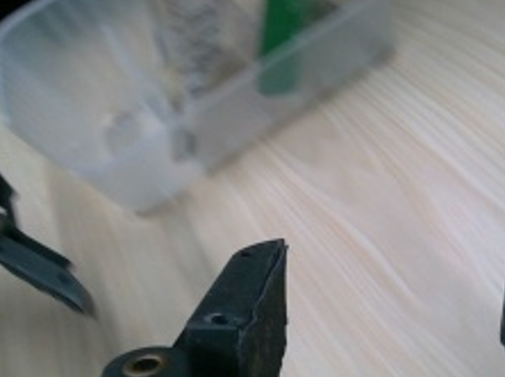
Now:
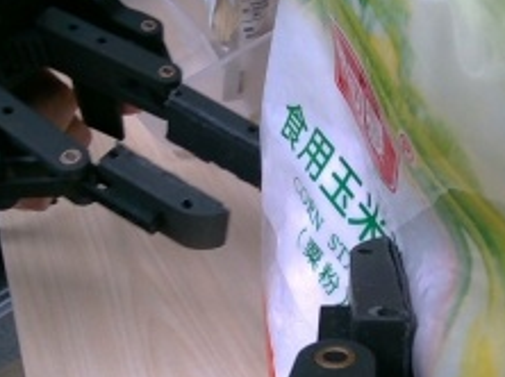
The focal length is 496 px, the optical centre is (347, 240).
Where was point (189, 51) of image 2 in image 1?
[157, 89]
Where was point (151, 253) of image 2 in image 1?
[103, 327]
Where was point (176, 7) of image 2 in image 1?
[138, 48]
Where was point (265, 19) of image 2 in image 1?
[216, 71]
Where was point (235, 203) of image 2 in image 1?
[186, 273]
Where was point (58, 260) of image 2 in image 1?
[18, 328]
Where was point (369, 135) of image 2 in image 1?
hidden
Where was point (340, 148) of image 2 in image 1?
hidden
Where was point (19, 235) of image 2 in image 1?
out of view
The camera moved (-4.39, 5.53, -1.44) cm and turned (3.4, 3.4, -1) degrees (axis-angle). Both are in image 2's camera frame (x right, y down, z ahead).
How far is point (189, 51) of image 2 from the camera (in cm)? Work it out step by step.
Match in image 1: (157, 89)
Lens distortion: small
Corrected for the turn = (157, 89) rotated by (-3.4, -3.4, 1) degrees = (128, 114)
Parallax in y = 114 - 51 = 63 px
Pixels from centre = 114 - 240 = -126 px
Depth = (focal length * move down - pixels from centre * move ahead) / parallax = (496 * 5.53 - (-126) * (-1.44)) / 63 = (2742.88 - 181.44) / 63 = 2561.44 / 63 = 40.7 cm
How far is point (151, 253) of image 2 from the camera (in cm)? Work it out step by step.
Match in image 1: (103, 327)
Lens distortion: small
Corrected for the turn = (103, 327) rotated by (-3.4, -3.4, 1) degrees = (60, 356)
Parallax in y = 356 - 253 = 103 px
Pixels from centre = 356 - 240 = 116 px
Depth = (focal length * move down - pixels from centre * move ahead) / parallax = (496 * 5.53 - 116 * (-1.44)) / 103 = (2742.88 - (-167.04)) / 103 = 2909.92 / 103 = 28.3 cm
